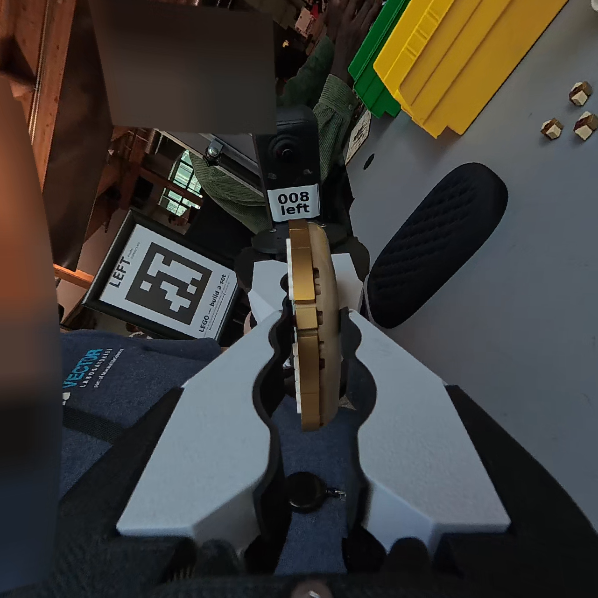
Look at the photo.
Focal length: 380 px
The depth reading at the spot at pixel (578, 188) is 27 cm.
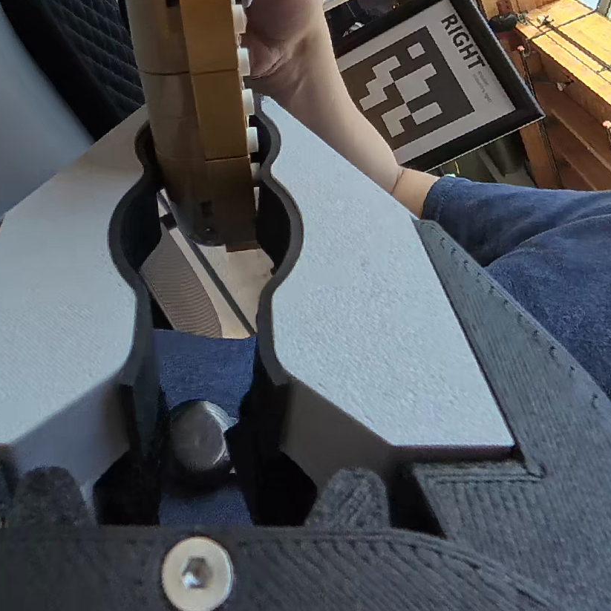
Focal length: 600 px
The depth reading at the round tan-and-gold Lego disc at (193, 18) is 9 cm.
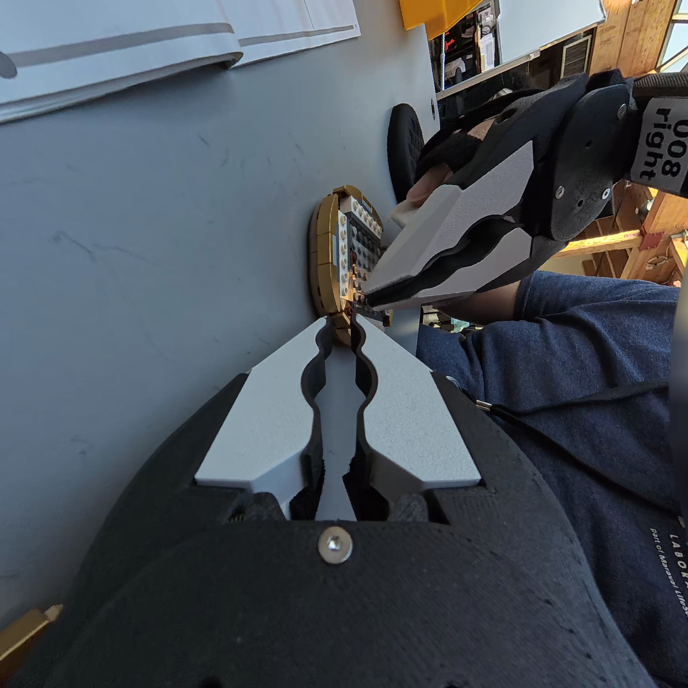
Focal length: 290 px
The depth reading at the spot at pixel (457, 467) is 7 cm.
